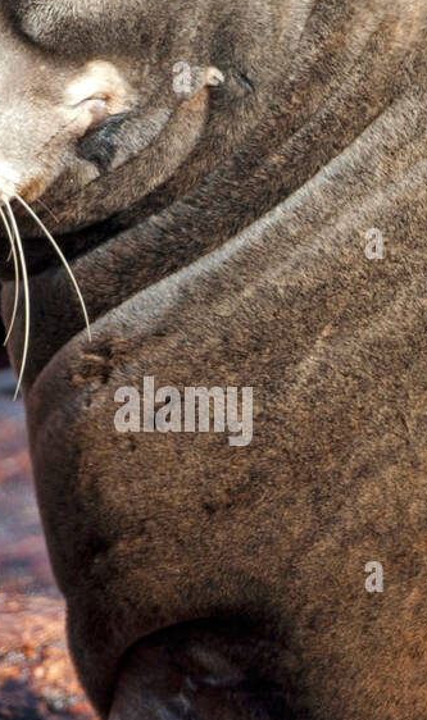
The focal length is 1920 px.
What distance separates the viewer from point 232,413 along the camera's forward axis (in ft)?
9.78

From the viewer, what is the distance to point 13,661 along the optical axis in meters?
4.63

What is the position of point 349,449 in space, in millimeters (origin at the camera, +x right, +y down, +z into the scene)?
(206, 135, 2903)

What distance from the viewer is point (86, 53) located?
2979mm

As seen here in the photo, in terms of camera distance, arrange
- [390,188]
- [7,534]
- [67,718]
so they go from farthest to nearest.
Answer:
[7,534]
[67,718]
[390,188]

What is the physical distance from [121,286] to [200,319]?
0.21m

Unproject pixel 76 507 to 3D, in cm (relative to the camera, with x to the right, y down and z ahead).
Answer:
(-22, 24, 311)

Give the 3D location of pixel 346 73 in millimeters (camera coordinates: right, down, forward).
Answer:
(203, -435, 2946)

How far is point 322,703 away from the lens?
2.94 m

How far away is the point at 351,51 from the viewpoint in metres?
2.94

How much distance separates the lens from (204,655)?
3050 millimetres

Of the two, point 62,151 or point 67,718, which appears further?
point 67,718

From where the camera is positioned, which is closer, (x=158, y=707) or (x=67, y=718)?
(x=158, y=707)

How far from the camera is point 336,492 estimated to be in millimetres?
2911

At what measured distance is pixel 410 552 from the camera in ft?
9.42

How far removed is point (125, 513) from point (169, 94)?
2.18 ft

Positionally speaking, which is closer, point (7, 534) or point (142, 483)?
point (142, 483)

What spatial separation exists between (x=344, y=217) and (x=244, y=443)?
38 cm

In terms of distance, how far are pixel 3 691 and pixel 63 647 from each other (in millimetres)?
295

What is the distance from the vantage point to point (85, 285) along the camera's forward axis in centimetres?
319

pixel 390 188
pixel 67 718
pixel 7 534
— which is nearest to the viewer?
pixel 390 188

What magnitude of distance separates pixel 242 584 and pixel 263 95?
2.50 feet

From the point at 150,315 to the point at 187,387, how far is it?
0.46 ft
